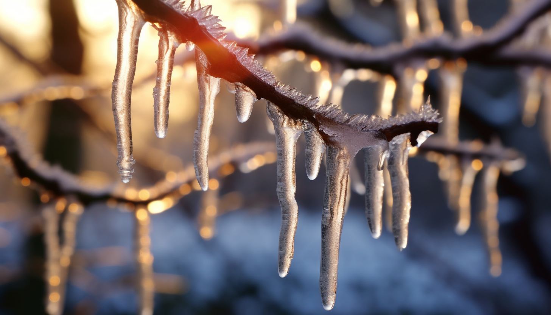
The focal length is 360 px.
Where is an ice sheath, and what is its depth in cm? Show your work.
Position in the image: (286, 182)
Edge pixels: (277, 107), (286, 275)
Apparent size = sqrt((286 - 277)**2 + (275 - 107)**2) = 168 px
True size ~ 7.8 cm
Depth = focal length * true size / apparent size = 360 * 7.8 / 168 = 16.7 cm
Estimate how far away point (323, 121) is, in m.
0.151
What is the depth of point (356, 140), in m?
0.160
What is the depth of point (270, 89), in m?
0.144
